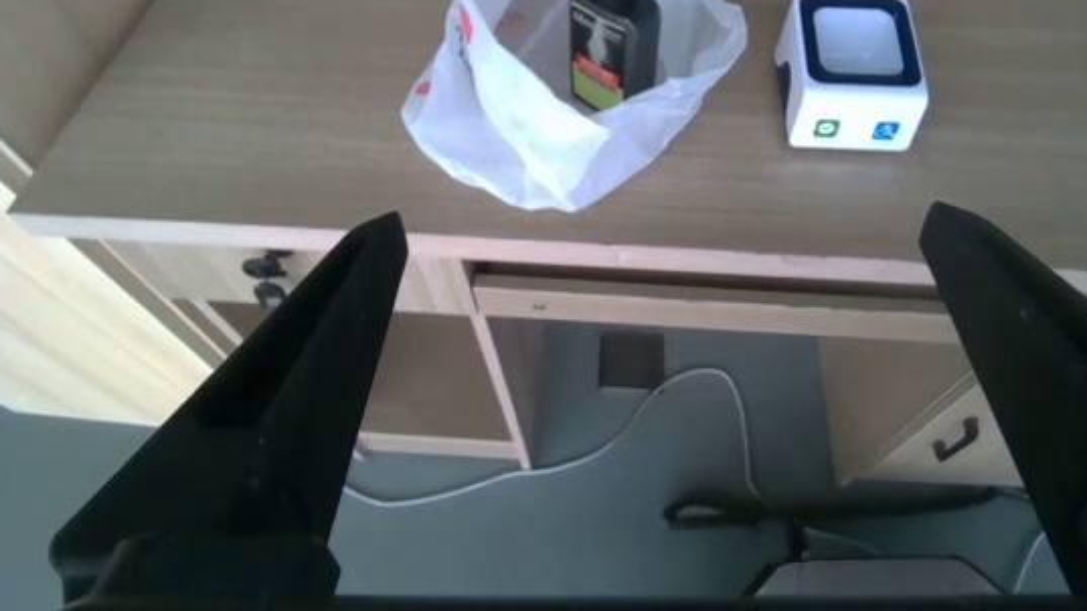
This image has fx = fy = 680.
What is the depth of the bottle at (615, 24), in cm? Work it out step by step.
Real span: about 6.2 cm
Edge pixels: (571, 24), (658, 24)
Apparent span = 658 - 571 = 87 px
Distance = focal length * real span / apparent span = 680 * 6.2 / 87 = 48.5 cm
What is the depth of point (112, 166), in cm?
49.5
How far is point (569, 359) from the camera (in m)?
1.17
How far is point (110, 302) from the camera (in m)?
0.66
